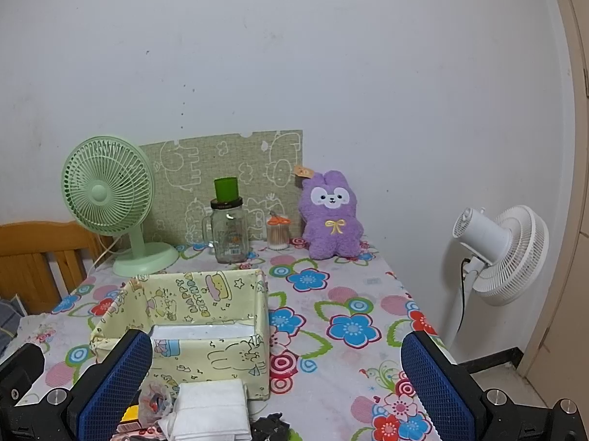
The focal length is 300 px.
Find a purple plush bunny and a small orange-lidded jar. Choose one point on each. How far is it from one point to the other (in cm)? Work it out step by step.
Purple plush bunny: pixel (330, 218), depth ≈ 64.9 cm
Small orange-lidded jar: pixel (279, 232), depth ≈ 70.7 cm
Gap across the image ≈ 11.5 cm
Depth gap = 70.7 − 64.9 = 5.8 cm
Total distance = √(gap across the image² + depth gap²) = √(11.5² + 5.8²) = 12.9 cm
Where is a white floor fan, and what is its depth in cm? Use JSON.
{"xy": [503, 254], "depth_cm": 60.9}
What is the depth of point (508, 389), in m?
0.950
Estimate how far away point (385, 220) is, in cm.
78.8
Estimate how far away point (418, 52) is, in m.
0.612
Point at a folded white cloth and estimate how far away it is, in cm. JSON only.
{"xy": [213, 415], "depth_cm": 22.7}
